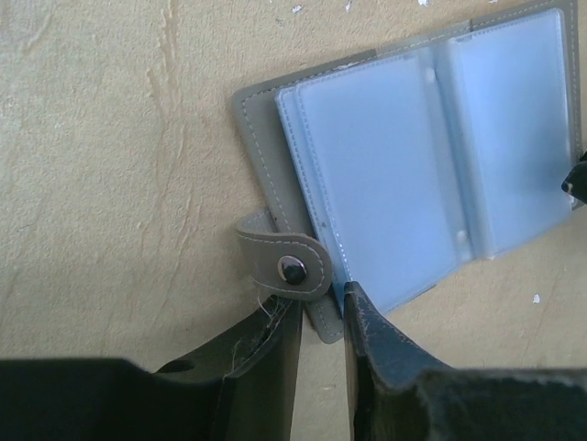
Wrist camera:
Q: Is the breadth of the card holder at column 429, row 137 smaller than 230 millimeters? (yes/no)
A: Yes.
